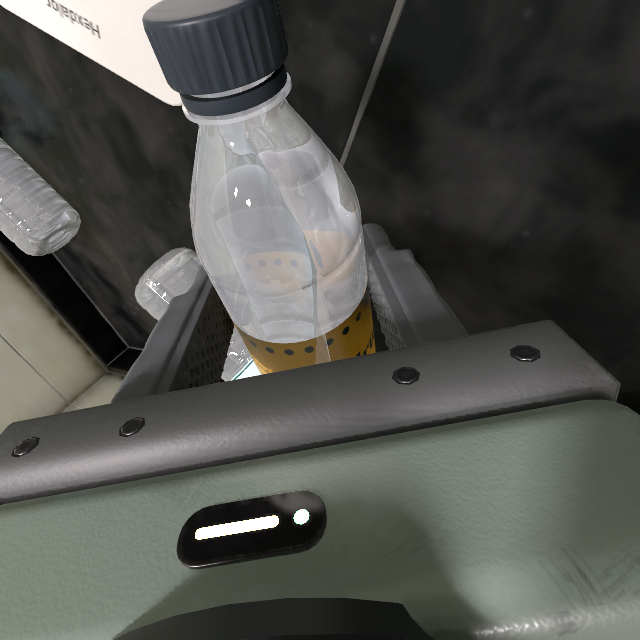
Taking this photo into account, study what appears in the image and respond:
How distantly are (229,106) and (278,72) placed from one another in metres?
0.02

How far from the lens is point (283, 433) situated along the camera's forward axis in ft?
0.21

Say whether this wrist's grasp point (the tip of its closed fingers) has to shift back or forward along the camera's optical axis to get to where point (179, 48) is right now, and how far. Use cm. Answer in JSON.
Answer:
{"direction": "back", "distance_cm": 9.7}

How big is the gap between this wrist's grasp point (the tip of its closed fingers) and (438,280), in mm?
97

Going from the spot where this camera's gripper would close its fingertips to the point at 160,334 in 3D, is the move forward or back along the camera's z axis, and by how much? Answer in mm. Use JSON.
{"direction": "back", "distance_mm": 60}

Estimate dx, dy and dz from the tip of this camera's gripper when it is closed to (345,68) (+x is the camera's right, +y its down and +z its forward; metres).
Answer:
(0.023, -0.093, 0.003)

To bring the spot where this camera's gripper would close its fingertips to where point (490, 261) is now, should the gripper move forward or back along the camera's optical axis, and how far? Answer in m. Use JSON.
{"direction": "forward", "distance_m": 0.028}

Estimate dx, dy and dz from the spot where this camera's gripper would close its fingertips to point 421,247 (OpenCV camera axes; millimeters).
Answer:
(69, -16, 44)

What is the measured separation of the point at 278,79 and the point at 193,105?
0.02m

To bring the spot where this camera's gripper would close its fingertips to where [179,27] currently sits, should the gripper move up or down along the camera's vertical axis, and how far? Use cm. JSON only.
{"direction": "up", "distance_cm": 3.5}

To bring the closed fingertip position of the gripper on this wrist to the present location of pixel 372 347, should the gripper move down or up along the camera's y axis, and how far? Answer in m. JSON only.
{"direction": "down", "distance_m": 0.039}

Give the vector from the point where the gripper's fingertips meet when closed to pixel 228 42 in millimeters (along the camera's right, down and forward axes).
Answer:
(-9, -34, -98)

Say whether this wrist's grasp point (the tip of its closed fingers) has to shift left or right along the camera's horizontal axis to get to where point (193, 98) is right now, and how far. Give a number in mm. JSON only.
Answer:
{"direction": "left", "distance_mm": 20}

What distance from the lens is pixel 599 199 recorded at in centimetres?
16.8

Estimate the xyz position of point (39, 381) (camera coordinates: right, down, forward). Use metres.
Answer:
(-0.372, 0.081, 0.524)

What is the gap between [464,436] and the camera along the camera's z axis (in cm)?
5.5

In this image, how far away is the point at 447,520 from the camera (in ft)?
0.15

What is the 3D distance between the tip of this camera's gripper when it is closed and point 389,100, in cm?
8.9

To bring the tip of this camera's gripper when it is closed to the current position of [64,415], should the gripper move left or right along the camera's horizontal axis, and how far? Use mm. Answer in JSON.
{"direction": "left", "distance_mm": 40}

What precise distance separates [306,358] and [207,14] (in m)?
0.11
